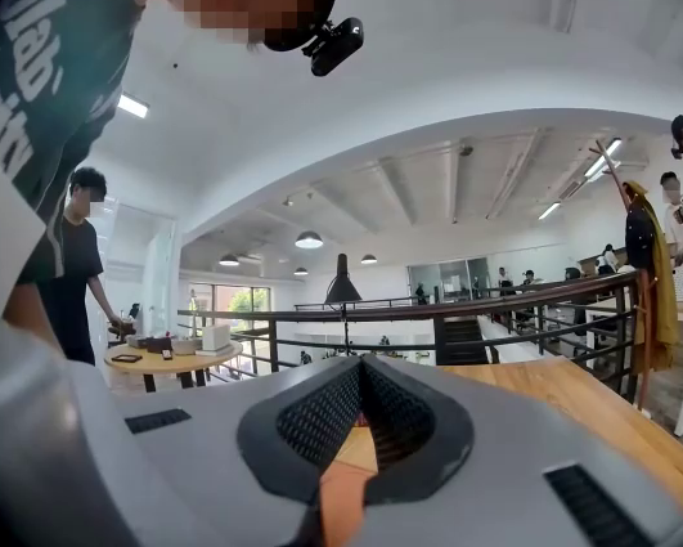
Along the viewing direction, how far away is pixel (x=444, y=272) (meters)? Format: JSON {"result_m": 6.134}
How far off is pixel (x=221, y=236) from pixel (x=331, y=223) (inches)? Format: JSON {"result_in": 138.3}
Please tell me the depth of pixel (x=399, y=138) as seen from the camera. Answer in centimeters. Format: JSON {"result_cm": 113.6}
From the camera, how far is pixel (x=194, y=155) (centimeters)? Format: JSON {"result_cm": 271.6}
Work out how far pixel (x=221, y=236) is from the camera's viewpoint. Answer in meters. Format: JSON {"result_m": 5.687}
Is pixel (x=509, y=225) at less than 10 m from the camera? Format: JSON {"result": true}
